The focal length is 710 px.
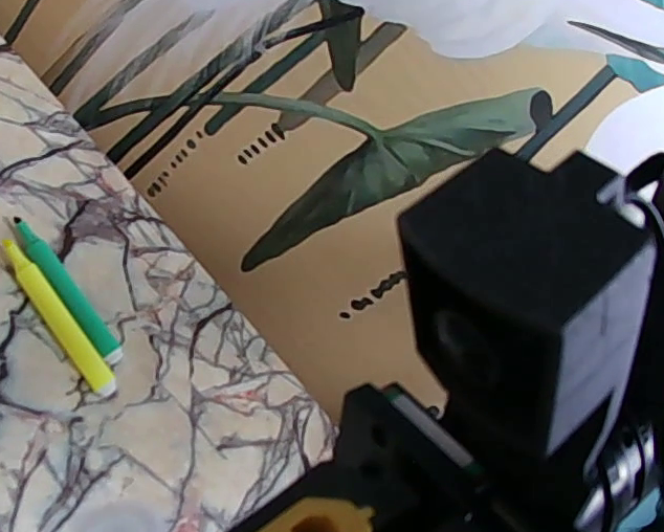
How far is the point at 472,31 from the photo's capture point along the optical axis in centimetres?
64.5

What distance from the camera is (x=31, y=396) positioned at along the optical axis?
1.211 ft

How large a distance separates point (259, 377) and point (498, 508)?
0.471 meters

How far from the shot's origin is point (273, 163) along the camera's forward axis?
0.697 metres

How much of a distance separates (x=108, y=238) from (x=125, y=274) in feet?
0.120

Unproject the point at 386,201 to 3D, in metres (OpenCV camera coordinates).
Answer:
(0.056, -0.064, 0.699)

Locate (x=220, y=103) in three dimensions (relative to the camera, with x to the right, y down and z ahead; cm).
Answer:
(-10.8, -16.4, 68.5)

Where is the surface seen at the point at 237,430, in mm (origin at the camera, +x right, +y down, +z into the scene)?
(-73, 129, 537)

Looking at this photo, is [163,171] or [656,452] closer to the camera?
[656,452]

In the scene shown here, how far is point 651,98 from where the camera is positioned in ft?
2.111

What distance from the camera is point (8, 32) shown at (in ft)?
2.217

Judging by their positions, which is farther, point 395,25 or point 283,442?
point 395,25

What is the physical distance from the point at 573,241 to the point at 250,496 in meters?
0.428

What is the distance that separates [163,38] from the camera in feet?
2.197

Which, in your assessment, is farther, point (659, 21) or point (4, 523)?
point (659, 21)

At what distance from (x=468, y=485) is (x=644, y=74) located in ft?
1.985

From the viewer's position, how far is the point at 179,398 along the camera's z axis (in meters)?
0.496

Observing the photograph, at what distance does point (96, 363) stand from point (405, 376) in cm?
40.5

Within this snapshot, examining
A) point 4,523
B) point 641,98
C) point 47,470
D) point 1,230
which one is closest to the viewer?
point 4,523

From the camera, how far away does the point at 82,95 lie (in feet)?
2.265

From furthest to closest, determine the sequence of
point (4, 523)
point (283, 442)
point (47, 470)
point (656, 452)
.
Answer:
point (283, 442), point (47, 470), point (4, 523), point (656, 452)

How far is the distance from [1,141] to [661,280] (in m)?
0.489

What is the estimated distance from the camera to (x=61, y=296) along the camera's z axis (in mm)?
433
